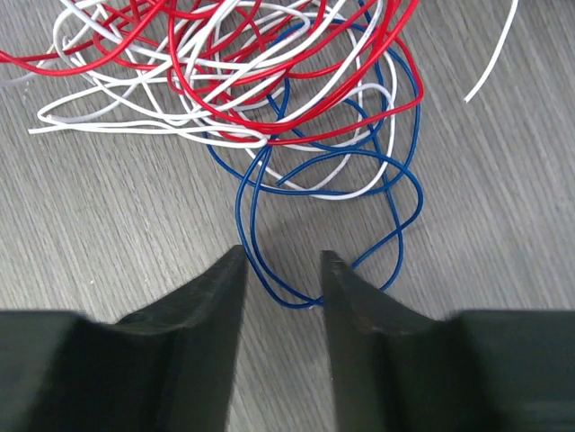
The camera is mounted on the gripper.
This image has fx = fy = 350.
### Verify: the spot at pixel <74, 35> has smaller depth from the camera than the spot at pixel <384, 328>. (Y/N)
N

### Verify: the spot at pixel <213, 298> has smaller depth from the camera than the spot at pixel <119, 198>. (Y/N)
Y

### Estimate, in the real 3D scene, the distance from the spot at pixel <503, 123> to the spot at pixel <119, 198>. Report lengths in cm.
18.1 cm

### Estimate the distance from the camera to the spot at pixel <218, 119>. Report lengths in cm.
15.7 cm

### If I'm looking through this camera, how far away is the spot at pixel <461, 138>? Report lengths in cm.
16.1 cm

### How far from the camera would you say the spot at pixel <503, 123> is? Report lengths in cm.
16.0 cm

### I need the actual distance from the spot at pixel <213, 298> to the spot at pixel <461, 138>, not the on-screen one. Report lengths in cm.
13.4 cm

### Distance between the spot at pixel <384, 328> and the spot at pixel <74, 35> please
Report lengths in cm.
18.5 cm

